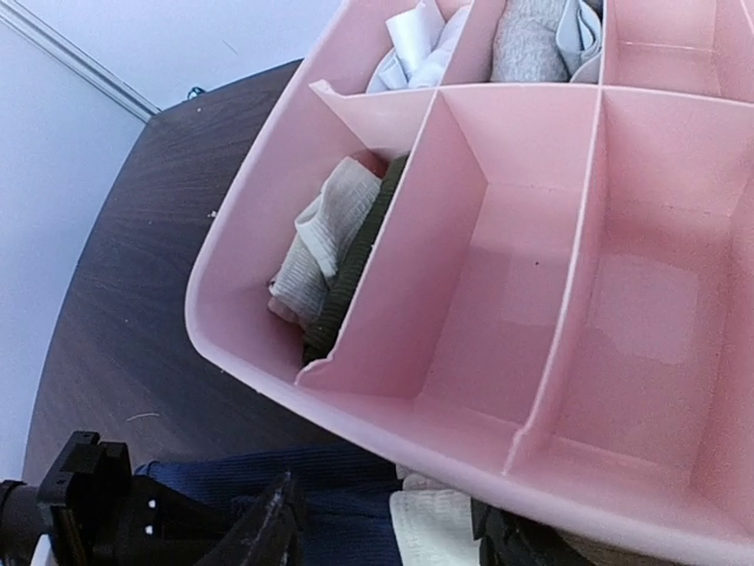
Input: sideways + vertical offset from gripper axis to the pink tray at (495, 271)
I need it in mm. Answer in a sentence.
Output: The alignment correction needed for the pink tray at (495, 271) in the gripper's own frame is 46 millimeters right and 24 millimeters up.
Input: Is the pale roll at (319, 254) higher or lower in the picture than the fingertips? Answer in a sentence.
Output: The pale roll at (319, 254) is higher in the picture.
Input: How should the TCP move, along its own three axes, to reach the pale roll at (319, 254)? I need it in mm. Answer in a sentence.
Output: The TCP reaches the pale roll at (319, 254) after a tool-frame translation of 26 millimeters left, 35 millimeters up and 83 millimeters forward.
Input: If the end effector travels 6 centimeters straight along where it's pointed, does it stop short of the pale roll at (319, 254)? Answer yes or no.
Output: yes
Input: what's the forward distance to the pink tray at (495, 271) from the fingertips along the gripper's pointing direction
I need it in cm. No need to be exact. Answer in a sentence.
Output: The gripper's remaining advance to be level with the pink tray at (495, 271) is 9 centimeters.
